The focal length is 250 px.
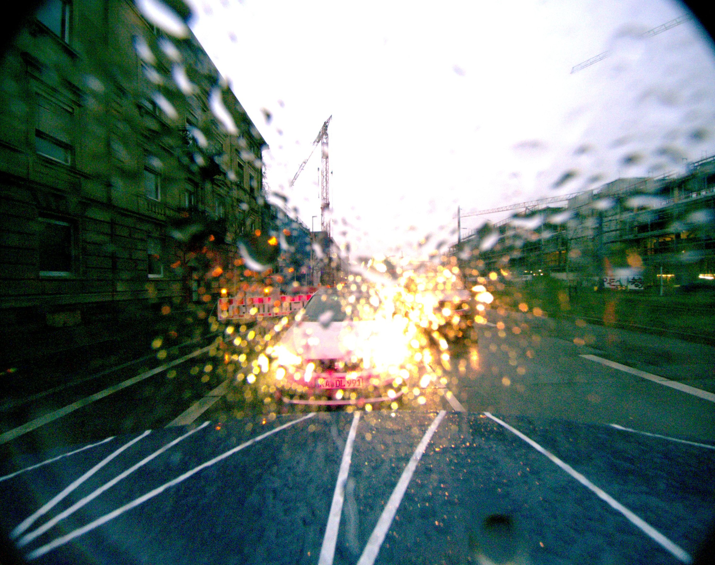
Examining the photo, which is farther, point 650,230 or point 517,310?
point 650,230

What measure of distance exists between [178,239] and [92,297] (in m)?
4.85

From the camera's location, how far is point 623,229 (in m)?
43.7

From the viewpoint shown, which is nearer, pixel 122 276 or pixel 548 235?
pixel 122 276

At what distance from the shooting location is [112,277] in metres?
9.51

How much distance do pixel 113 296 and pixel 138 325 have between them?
154 cm

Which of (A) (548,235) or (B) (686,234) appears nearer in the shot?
(B) (686,234)

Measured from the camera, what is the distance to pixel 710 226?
32413 mm

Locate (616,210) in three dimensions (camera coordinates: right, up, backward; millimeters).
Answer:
(46732, 13446, -45470)

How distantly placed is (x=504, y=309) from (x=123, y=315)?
16468mm

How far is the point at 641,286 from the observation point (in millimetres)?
37352

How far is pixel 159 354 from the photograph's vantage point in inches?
247

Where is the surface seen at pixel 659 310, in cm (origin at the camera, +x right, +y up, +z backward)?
(1487, -125, -1240)

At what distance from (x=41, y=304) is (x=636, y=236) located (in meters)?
64.3

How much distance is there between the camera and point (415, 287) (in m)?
8.83

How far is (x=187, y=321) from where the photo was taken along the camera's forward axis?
10277 mm

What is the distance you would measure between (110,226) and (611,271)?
199ft

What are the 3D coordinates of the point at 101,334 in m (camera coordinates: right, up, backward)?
(-8.01, -1.53, -7.82)

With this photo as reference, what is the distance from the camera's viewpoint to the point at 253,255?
2207cm

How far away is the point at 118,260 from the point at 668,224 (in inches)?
2894

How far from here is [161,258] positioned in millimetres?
12095

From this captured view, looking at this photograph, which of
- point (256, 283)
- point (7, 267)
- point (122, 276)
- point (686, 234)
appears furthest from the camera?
point (686, 234)

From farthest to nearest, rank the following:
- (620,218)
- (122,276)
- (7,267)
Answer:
(620,218) > (122,276) > (7,267)
